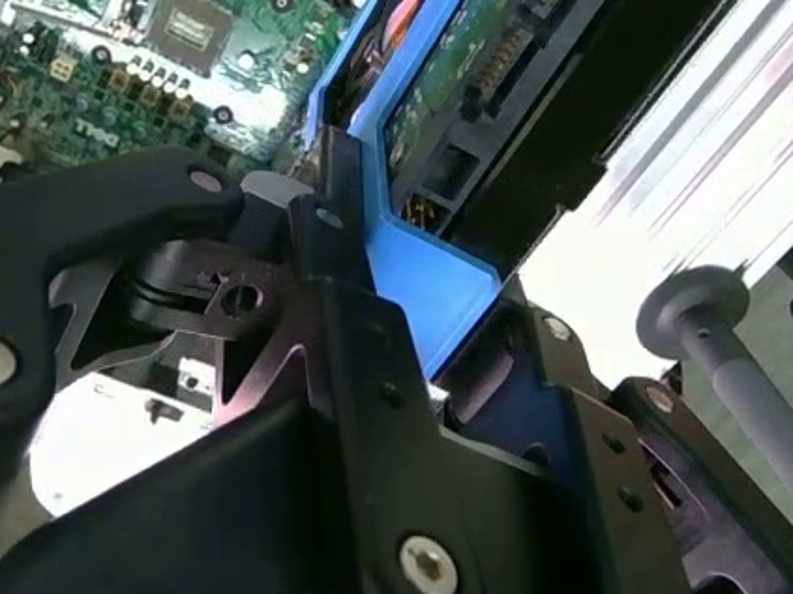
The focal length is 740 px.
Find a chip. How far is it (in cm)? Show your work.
Pixel: (190, 25)
Edges: (154, 13), (224, 45)
Span in the image = sqrt((224 - 154)^2 + (45 - 13)^2) = 77 px
Real span: about 4.1 cm
Distance from the camera = focal length * real span / span in the image = 740 * 4.1 / 77 = 39.4 cm
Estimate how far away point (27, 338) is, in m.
0.071
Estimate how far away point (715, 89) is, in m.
0.455
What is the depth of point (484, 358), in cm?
13.0
